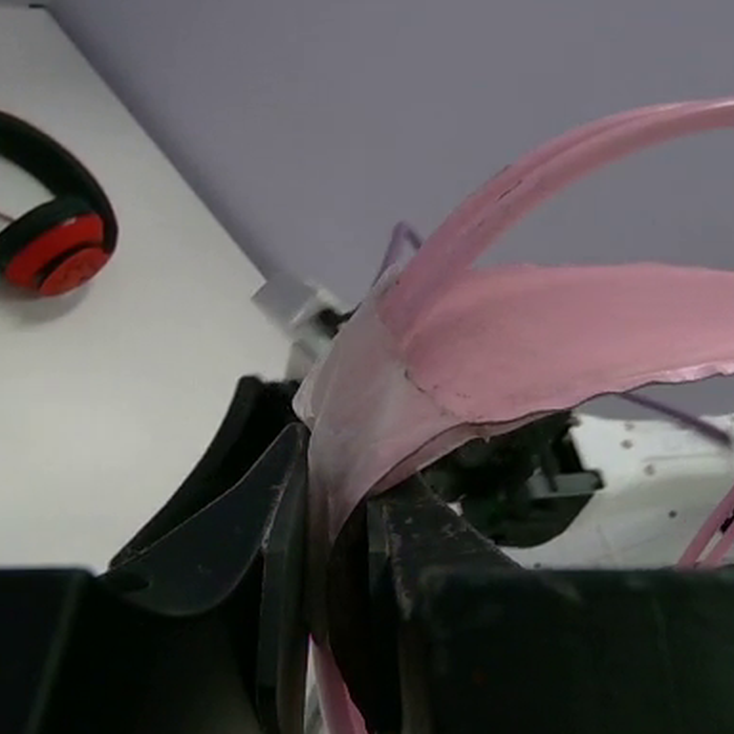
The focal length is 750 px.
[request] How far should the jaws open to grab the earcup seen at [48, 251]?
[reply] 8.4cm
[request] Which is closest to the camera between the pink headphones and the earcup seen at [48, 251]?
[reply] The closer one is the pink headphones.
